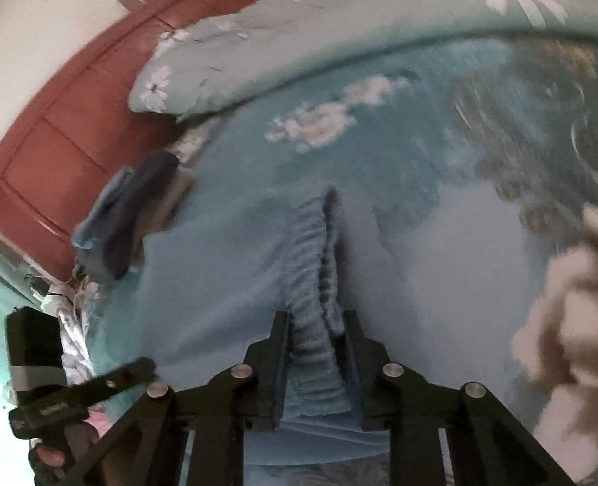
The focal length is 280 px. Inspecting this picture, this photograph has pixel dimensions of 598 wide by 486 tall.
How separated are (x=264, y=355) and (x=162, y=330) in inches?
5.03

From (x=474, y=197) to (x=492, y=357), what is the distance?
10.1 cm

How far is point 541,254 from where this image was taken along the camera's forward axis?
104mm

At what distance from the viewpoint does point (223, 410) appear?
0.06 meters

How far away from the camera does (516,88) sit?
169mm

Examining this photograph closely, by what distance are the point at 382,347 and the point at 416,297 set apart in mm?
64

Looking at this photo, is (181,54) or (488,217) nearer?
(488,217)

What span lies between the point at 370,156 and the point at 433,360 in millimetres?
180

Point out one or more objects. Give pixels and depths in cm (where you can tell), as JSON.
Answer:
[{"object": "folded floral quilt", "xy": [314, 31], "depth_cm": 47.6}, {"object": "red-brown wooden headboard", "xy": [68, 119]}, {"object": "garment", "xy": [224, 280], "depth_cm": 16.0}]

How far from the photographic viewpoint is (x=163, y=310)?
0.18 metres

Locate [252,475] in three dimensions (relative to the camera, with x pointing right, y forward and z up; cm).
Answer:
(-3.2, 12.7, -14.8)

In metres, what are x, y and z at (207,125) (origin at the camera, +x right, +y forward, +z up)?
(-0.260, 0.694, 0.330)

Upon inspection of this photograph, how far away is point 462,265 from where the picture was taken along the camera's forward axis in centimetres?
13.3

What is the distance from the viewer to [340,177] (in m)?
0.24

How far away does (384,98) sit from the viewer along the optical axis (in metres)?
0.28

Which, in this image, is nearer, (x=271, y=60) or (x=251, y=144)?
(x=251, y=144)

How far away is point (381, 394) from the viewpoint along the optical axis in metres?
0.07

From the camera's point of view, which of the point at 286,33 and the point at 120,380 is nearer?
the point at 120,380
